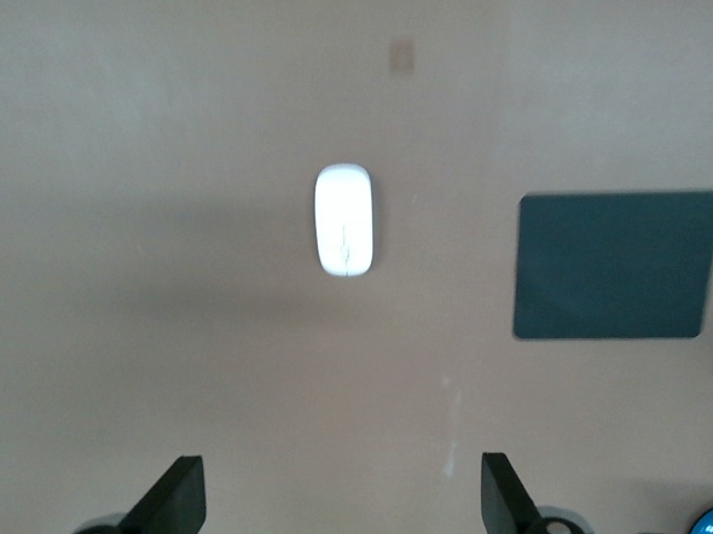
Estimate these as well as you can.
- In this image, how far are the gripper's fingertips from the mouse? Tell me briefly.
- The separation between the fingertips and the mouse measures 13.9 inches.
